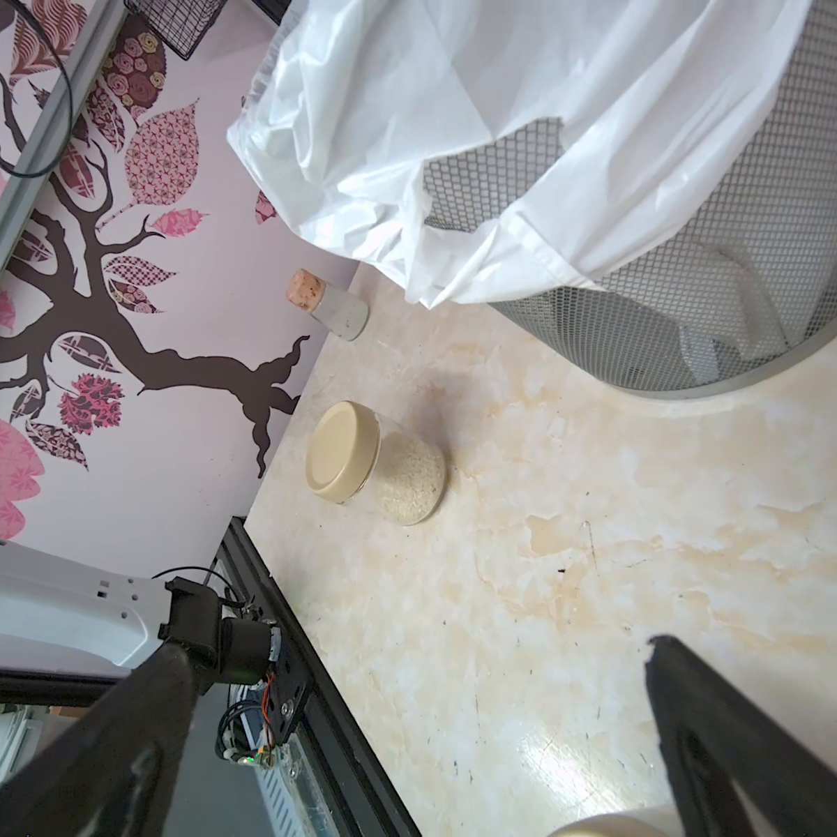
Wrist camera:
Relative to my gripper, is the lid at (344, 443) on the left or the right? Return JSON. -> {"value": "left"}
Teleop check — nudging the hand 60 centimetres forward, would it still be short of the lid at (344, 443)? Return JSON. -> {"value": false}
